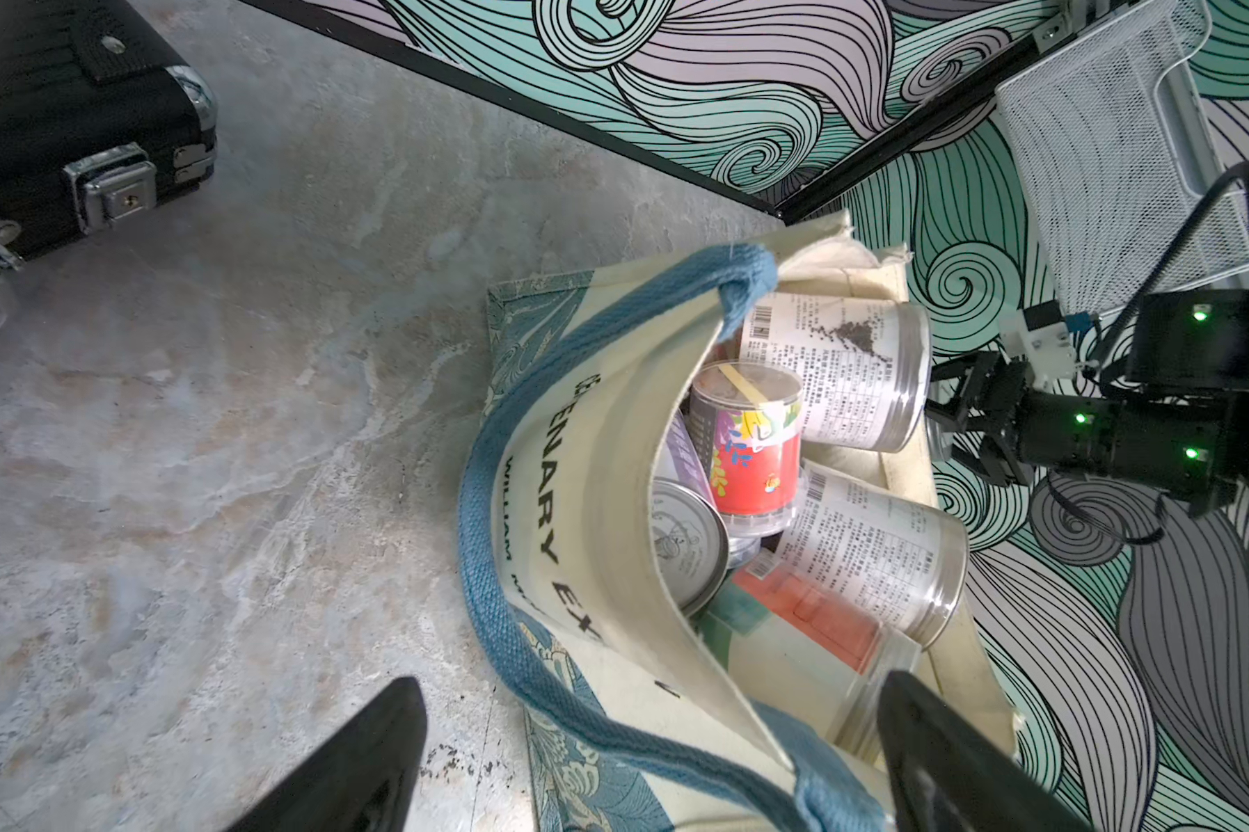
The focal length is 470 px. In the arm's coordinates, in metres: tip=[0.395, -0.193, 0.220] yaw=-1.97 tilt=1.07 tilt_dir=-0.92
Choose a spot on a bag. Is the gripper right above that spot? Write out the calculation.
Bag: at (653, 743)
Where the gripper would land: (377, 656)
Error right in the image ≈ 0.053 m
Error up in the image ≈ -0.023 m
Image right, in the arm's axes = (cos(yaw), sin(yaw)) = (cos(-1.97), sin(-1.97)) = (-0.389, -0.921)
Image up, in the arm's axes = (-sin(yaw), cos(yaw)) = (0.921, -0.389)
Move = error right × image right + error up × image up = 0.053 × (-0.389, -0.921) + (-0.023) × (0.921, -0.389) = (-0.042, -0.040) m
New position = tip + move = (0.395, -0.193) + (-0.042, -0.040) = (0.353, -0.233) m
Length of the move = √((-0.042)² + (-0.040)²) = 0.058 m
Lined up (within 0.02 m)? 0.058 ≥ 0.02, so no
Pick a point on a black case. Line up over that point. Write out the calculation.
Black case: at (100, 103)
Where the gripper would land: (377, 656)
Error right in the image ≈ -0.145 m
Error up in the image ≈ 0.180 m
Image right, in the arm's axes = (cos(yaw), sin(yaw)) = (cos(-1.97), sin(-1.97)) = (-0.389, -0.921)
Image up, in the arm's axes = (-sin(yaw), cos(yaw)) = (0.921, -0.389)
Move = error right × image right + error up × image up = -0.145 × (-0.389, -0.921) + 0.180 × (0.921, -0.389) = (0.222, 0.064) m
New position = tip + move = (0.395, -0.193) + (0.222, 0.064) = (0.617, -0.129) m
Length of the move = √(0.222² + 0.064²) = 0.231 m
Lined up before moving (within 0.02 m)? 0.231 ≥ 0.02, so no
